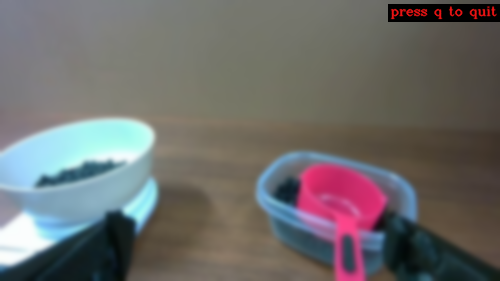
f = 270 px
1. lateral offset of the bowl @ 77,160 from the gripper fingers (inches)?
Lining my fingers up with the bowl @ 77,160 takes a sideways move of 10.2 inches to the left.
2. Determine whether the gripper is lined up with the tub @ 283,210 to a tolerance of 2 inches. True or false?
False
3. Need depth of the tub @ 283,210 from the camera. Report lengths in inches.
The distance from the camera to the tub @ 283,210 is 10.6 inches.
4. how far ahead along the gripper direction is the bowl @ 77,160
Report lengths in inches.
Along the tool axis, the bowl @ 77,160 sits beyond the tool tip by 10.0 inches.
